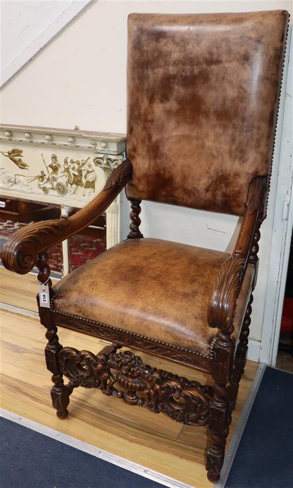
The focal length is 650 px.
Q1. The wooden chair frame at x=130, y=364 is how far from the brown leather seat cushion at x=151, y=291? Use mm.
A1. Around 243 mm

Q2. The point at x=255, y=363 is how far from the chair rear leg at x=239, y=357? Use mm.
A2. Around 276 mm

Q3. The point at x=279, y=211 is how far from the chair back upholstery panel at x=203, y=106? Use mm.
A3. Around 483 mm

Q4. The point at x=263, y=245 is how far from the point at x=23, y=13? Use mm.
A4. Around 1299 mm

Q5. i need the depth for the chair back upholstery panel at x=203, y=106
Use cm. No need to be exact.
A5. Around 208 cm

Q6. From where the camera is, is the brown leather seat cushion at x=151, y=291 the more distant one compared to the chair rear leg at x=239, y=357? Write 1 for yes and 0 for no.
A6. 0

